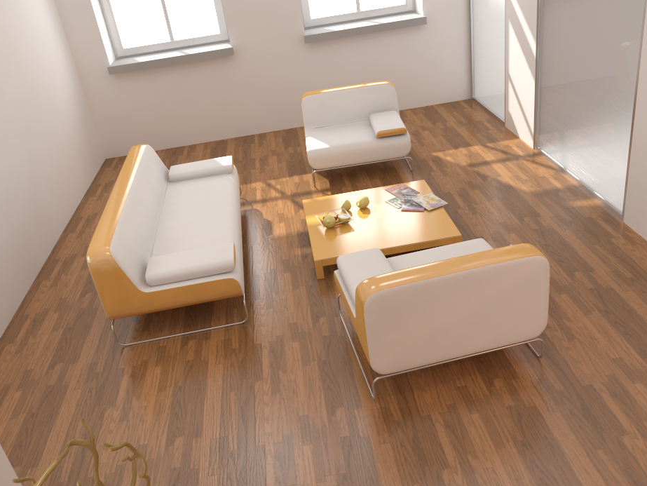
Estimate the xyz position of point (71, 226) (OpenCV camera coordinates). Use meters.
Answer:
(-2.25, -0.15, 5.55)

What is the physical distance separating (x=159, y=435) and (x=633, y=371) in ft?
7.73

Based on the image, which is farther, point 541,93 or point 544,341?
point 541,93

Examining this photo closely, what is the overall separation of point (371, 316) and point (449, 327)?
400 mm

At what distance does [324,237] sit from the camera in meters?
4.37

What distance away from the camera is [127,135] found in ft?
23.0

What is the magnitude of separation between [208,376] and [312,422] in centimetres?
73

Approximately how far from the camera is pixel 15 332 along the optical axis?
4.11m

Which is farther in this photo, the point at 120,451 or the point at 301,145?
the point at 301,145

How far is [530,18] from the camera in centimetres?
525

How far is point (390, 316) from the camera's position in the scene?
284 centimetres

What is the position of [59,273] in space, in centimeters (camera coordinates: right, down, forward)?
(-202, 23, 478)

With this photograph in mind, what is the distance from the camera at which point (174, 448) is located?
9.83 ft

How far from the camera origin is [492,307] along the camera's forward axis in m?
2.93

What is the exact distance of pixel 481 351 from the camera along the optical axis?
10.1 ft

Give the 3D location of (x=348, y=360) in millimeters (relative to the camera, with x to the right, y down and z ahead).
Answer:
(138, 644, 3396)

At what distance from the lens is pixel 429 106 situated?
23.7ft

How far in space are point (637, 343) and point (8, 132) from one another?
450 cm

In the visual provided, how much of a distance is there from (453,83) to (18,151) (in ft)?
15.2

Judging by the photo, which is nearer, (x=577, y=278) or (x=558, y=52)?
(x=577, y=278)

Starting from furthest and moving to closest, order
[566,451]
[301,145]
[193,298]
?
1. [301,145]
2. [193,298]
3. [566,451]

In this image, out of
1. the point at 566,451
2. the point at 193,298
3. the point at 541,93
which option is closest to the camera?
the point at 566,451

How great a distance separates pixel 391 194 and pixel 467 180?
82 cm
